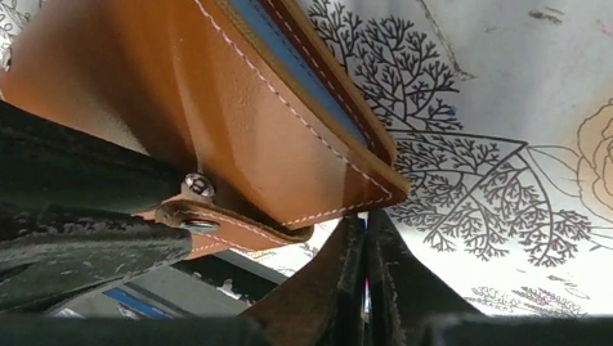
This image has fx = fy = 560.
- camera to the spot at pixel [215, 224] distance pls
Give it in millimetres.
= 147
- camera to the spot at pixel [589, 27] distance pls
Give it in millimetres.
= 86
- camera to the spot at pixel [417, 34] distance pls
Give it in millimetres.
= 103
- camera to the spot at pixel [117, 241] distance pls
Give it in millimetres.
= 119
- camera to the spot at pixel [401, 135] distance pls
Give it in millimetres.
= 124
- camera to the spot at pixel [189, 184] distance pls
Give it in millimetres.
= 142
